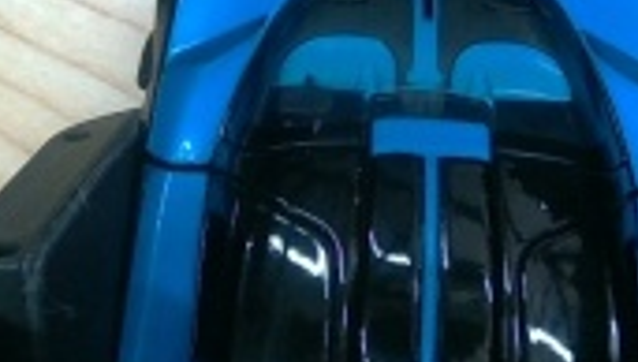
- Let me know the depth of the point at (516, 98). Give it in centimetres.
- Around 8 centimetres.
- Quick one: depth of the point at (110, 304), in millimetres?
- Around 77 millimetres.
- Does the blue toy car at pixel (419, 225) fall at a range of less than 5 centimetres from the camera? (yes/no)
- No.
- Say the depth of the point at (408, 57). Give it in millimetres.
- Around 84 millimetres.
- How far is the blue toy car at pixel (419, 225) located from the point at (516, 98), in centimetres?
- Around 2 centimetres.
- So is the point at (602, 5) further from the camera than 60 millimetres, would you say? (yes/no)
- Yes.
